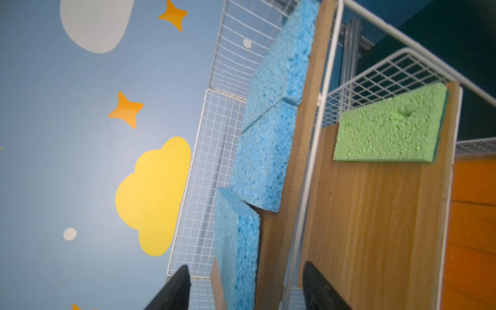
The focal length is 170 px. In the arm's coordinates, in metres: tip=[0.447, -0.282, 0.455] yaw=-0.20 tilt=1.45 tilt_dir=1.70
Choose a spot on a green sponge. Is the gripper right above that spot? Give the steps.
Green sponge: pixel (391, 130)
Going straight down, the gripper lands at: (454, 298)
Offset right in the picture ≈ 0.054 m, ignoring height (the point only appears left of the landing spot because of the viewpoint)
Offset up in the picture ≈ 0.141 m
Picture right, in the arm's axes = (cos(yaw), sin(yaw)) = (cos(-0.20), sin(-0.20)) = (0.980, -0.199)
Picture up, in the arm's axes = (-sin(yaw), cos(yaw)) = (0.199, 0.980)
Move = offset right * picture right + offset up * picture up = 0.054 * (0.980, -0.199) + 0.141 * (0.199, 0.980) = (0.081, 0.127) m
Goal = tip + move = (0.447, -0.282) + (0.081, 0.127) = (0.528, -0.155) m
Distance to move = sqrt(0.081^2 + 0.127^2) = 0.151 m
Lined up (within 0.02 m)? 0.151 >= 0.02, so no
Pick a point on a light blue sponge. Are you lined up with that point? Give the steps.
Light blue sponge: pixel (236, 218)
Going straight down, the gripper lands at: (454, 298)
Offset right in the picture ≈ -0.006 m
Offset up in the picture ≈ 0.034 m
Picture right, in the arm's axes = (cos(yaw), sin(yaw)) = (cos(-0.20), sin(-0.20)) = (0.980, -0.199)
Picture up, in the arm's axes = (-sin(yaw), cos(yaw)) = (0.199, 0.980)
Move = offset right * picture right + offset up * picture up = -0.006 * (0.980, -0.199) + 0.034 * (0.199, 0.980) = (0.001, 0.035) m
Goal = tip + move = (0.447, -0.282) + (0.001, 0.035) = (0.448, -0.247) m
Distance to move = sqrt(0.001^2 + 0.035^2) = 0.035 m
Lined up (within 0.02 m)? 0.035 >= 0.02, so no
